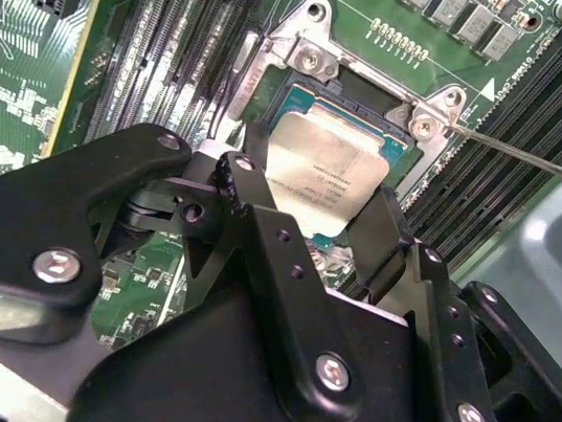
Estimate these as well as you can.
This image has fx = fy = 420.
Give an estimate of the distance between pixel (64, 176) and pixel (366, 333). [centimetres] 6.6 centimetres
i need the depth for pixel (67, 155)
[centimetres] 8.4 centimetres
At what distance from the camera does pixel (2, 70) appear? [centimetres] 13.3 centimetres
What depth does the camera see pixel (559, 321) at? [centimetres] 14.6 centimetres
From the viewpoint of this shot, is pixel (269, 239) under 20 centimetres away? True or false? True
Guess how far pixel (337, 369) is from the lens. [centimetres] 6.3 centimetres
